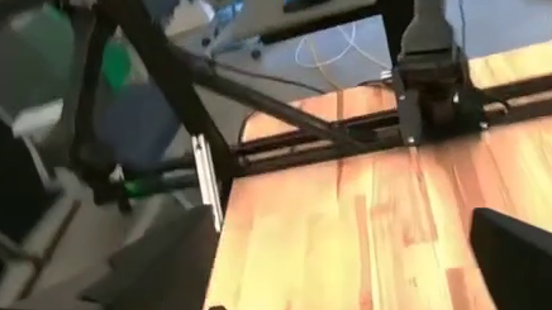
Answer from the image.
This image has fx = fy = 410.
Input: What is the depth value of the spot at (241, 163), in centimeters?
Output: 71.6 centimeters
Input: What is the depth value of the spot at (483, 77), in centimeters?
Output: 66.5 centimeters
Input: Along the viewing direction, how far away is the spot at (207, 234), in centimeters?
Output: 9.6 centimeters
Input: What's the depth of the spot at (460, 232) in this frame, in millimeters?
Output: 488 millimeters
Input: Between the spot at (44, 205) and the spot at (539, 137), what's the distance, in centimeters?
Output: 251.3 centimeters
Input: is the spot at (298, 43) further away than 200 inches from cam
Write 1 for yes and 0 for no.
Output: 0
